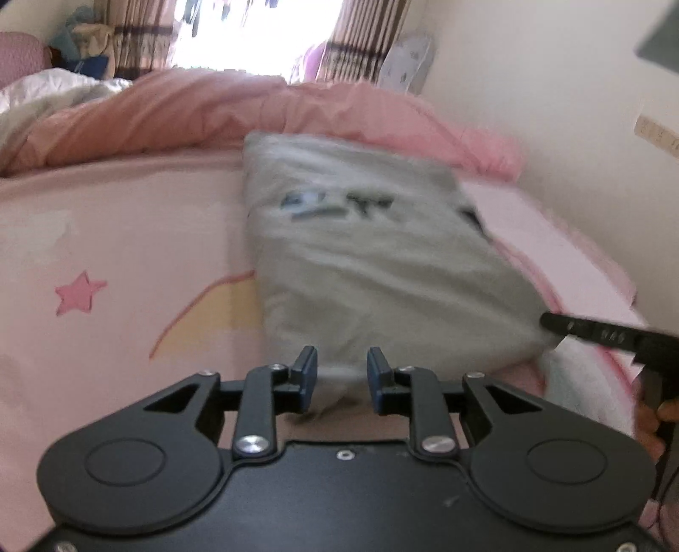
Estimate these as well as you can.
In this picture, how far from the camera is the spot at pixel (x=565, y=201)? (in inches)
47.7 in.
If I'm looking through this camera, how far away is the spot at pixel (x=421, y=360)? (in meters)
0.181 m.
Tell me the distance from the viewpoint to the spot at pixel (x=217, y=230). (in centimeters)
30.5 cm.
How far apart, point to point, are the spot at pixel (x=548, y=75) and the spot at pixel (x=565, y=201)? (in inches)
27.0 in.
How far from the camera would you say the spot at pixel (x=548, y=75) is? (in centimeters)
114.3 cm.
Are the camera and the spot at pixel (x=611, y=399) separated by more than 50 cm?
No.
